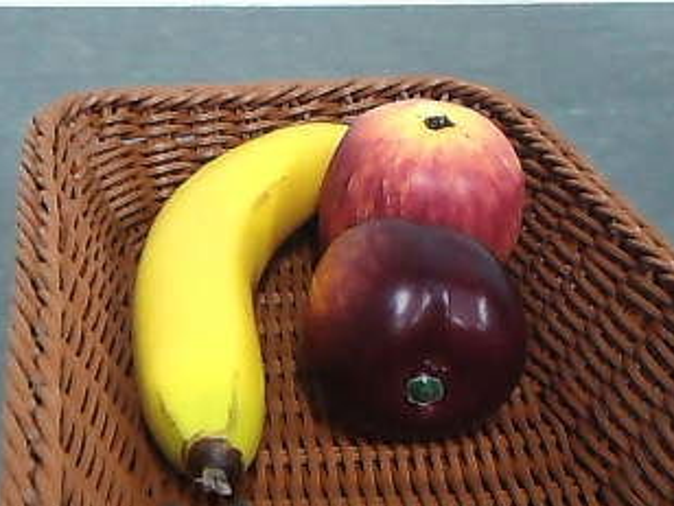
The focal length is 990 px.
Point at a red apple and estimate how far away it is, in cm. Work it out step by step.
Pixel: (421, 174)
Edge pixels: (331, 168), (523, 182)
Span in pixels = √((523 - 331)² + (182 - 168)²) = 193 px
Physical span ≈ 6.3 cm
Distance from the camera = focal length · physical span / span in pixels = 990 · 6.3 / 193 = 32.3 cm
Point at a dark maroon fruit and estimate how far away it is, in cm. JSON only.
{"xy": [416, 325], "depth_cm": 27.2}
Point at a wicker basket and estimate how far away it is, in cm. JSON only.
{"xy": [82, 428], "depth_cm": 24.7}
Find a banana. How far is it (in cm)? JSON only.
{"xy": [202, 299], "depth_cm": 29.1}
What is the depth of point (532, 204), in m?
0.357
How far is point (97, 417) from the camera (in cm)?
26.3
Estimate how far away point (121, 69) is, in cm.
60.2
